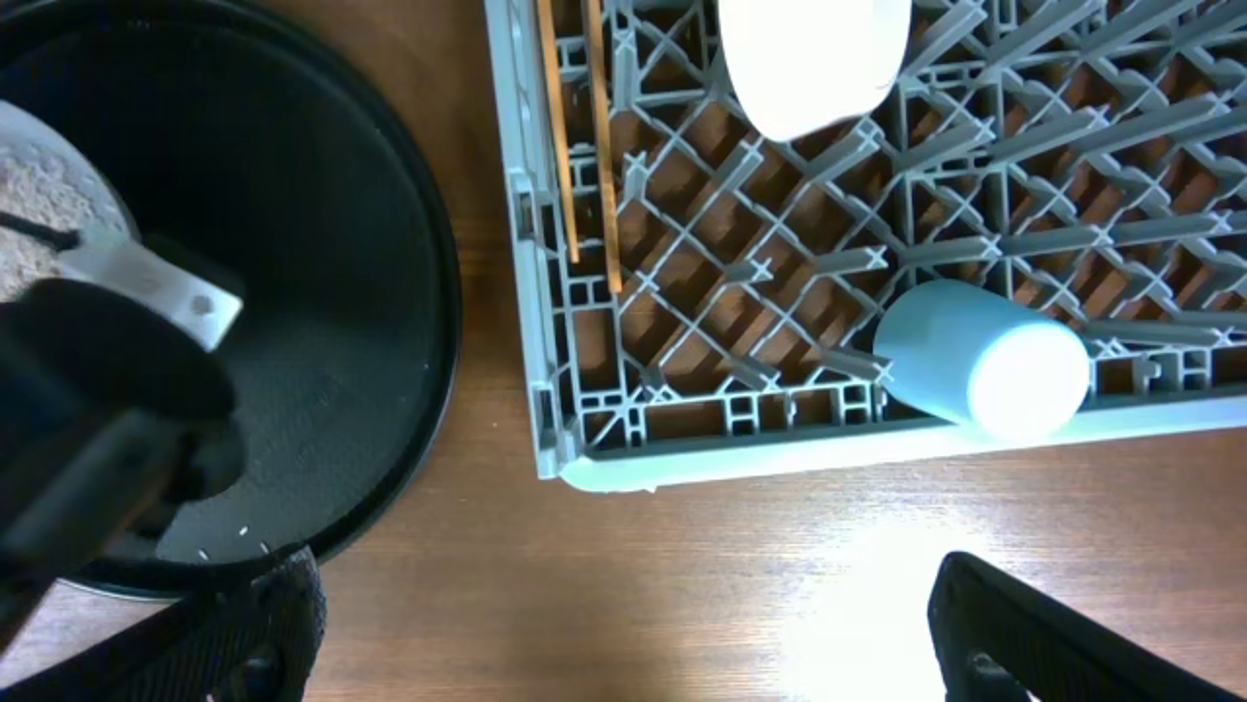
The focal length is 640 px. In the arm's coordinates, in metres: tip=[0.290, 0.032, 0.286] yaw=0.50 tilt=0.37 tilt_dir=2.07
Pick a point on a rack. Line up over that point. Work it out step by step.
Rack: at (663, 418)
Going straight down, the gripper lands at: (619, 380)
Error right in the image ≈ 0.027 m
Error up in the image ≈ -0.024 m
Image right, in the arm's axes = (cos(yaw), sin(yaw)) = (cos(0.50), sin(0.50)) = (0.878, 0.479)
Image up, in the arm's axes = (-sin(yaw), cos(yaw)) = (-0.479, 0.878)
Move = error right × image right + error up × image up = 0.027 × (0.878, 0.479) + (-0.024) × (-0.479, 0.878) = (0.035, -0.008) m
New position = tip + move = (0.290, 0.032) + (0.035, -0.008) = (0.325, 0.024) m
Distance to move = √(0.035² + (-0.008)²) = 0.036 m
Lined up before moving (within 0.02 m)? 0.036 ≥ 0.02, so no
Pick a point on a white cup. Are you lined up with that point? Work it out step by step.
White cup: at (809, 61)
Going straight down, the gripper lands at: (619, 380)
Error right in the image ≈ 0.085 m
Error up in the image ≈ 0.153 m
Image right, in the arm's axes = (cos(yaw), sin(yaw)) = (cos(0.50), sin(0.50)) = (0.878, 0.479)
Image up, in the arm's axes = (-sin(yaw), cos(yaw)) = (-0.479, 0.878)
Move = error right × image right + error up × image up = 0.085 × (0.878, 0.479) + 0.153 × (-0.479, 0.878) = (0.001, 0.175) m
New position = tip + move = (0.290, 0.032) + (0.001, 0.175) = (0.291, 0.207) m
Distance to move = √(0.001² + 0.175²) = 0.175 m
Lined up (within 0.02 m)? 0.175 ≥ 0.02, so no
